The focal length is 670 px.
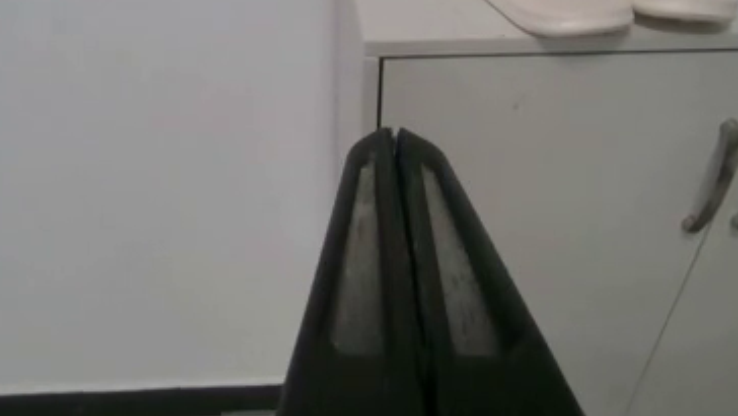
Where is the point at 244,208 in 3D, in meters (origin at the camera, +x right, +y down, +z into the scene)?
(-0.164, -0.001, 0.850)

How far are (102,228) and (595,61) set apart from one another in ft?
2.17

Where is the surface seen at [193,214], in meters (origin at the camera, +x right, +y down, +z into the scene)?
(-0.230, 0.007, 0.849)

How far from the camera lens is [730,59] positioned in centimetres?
44.7

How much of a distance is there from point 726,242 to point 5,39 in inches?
28.90

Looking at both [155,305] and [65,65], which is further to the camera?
[155,305]

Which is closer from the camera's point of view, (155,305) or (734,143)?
(734,143)

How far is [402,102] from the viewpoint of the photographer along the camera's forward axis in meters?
0.43

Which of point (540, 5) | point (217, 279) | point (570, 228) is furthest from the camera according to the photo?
point (217, 279)

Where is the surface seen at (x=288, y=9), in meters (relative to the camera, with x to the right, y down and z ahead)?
(-0.088, -0.215, 0.698)

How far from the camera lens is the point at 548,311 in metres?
0.59

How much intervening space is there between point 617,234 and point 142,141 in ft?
1.77

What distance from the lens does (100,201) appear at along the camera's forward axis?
823 mm

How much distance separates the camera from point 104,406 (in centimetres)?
105.0

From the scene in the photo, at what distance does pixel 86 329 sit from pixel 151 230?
0.22 metres

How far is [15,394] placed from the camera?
1.03 metres

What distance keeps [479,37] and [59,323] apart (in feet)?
2.62

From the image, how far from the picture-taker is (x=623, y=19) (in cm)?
41.0

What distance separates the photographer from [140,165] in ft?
2.62

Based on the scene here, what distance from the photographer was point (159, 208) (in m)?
0.84

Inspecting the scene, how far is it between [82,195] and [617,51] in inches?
25.82

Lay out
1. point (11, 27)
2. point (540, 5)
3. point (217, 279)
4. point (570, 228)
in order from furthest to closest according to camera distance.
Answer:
point (217, 279)
point (11, 27)
point (570, 228)
point (540, 5)

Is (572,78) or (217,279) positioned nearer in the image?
(572,78)
